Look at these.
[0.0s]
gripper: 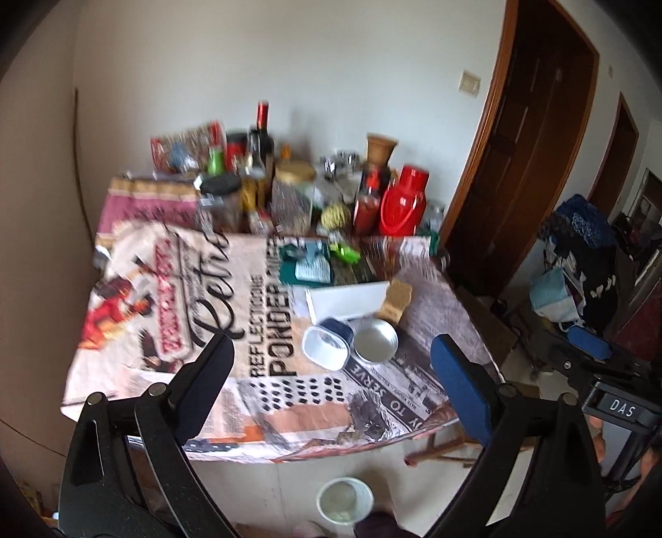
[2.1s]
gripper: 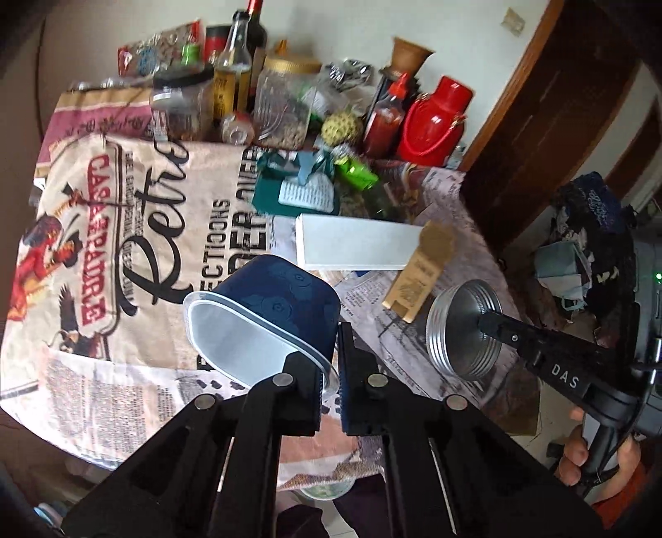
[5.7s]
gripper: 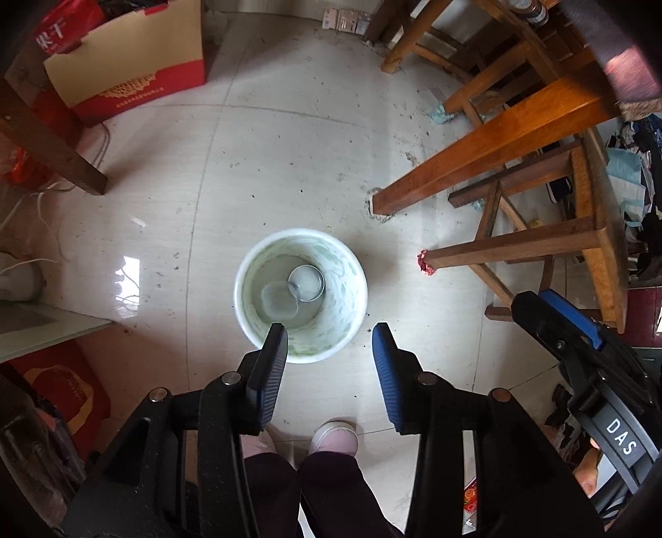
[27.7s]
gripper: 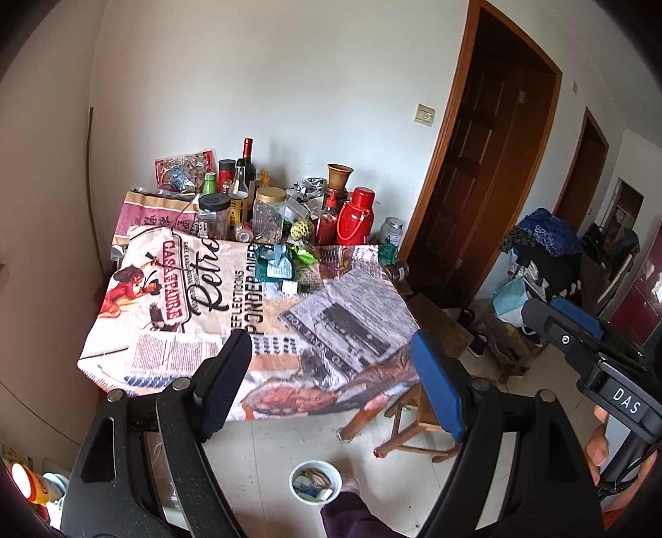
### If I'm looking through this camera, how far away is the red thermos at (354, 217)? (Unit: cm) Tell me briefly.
About 73.4 cm from the camera.

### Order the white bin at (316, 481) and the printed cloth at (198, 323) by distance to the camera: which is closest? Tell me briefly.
The printed cloth is nearer the lens.

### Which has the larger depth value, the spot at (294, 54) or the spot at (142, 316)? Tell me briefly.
The spot at (294, 54) is further.

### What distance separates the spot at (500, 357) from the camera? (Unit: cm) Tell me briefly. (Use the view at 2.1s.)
Approximately 26.0 cm.

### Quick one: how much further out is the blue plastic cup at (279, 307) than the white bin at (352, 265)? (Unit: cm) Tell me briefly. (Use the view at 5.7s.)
Around 10.5 cm, I think.

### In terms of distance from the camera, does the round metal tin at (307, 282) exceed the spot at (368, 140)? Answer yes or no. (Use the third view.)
no

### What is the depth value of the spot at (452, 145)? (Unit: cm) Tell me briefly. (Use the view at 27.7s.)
Roughly 168.2 cm.

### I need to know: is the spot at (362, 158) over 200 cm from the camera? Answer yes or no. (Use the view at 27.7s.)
no

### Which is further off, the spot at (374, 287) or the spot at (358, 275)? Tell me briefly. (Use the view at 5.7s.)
The spot at (374, 287) is the farther one.

